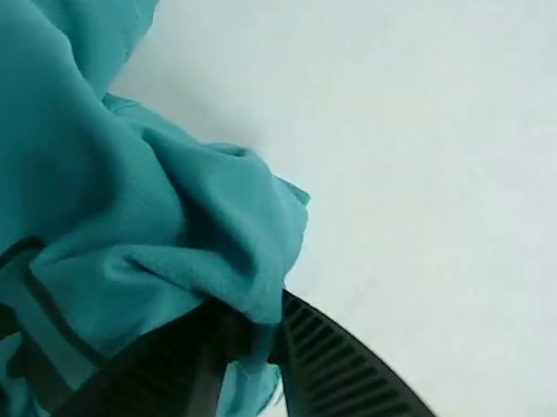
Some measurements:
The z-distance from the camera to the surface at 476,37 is 19 centimeters.
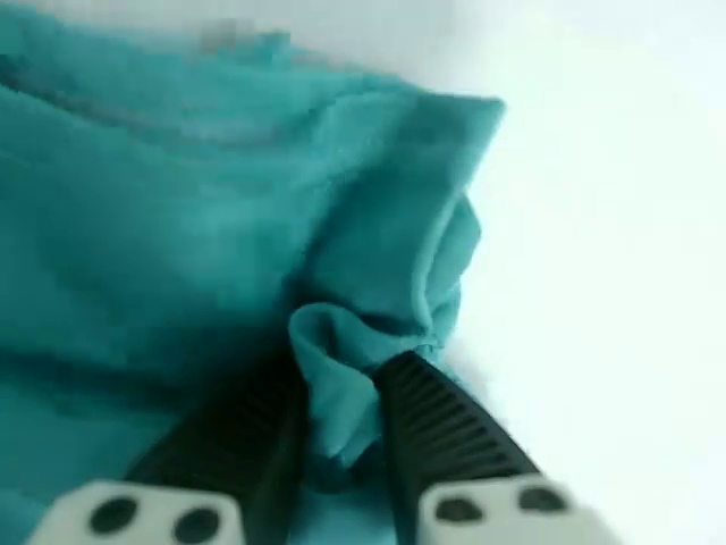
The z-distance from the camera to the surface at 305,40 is 12 centimeters.
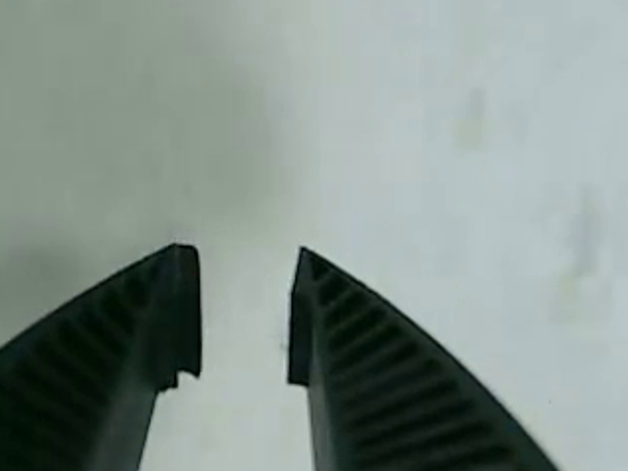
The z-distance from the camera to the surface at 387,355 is 11 centimeters.
